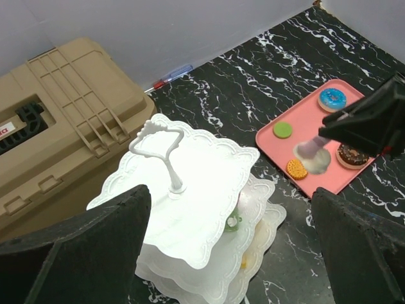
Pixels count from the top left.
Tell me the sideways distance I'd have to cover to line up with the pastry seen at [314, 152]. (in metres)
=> 0.128 m right
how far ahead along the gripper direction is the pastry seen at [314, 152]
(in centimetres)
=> ~20.4 cm
